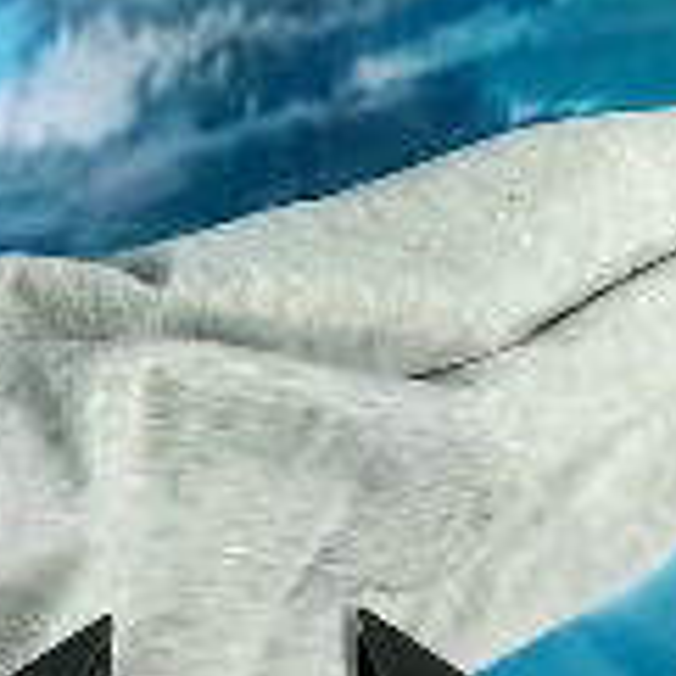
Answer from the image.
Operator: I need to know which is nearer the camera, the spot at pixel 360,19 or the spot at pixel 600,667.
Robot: the spot at pixel 360,19
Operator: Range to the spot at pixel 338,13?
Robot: approx. 11.8in
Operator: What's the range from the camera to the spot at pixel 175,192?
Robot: approx. 11.0in
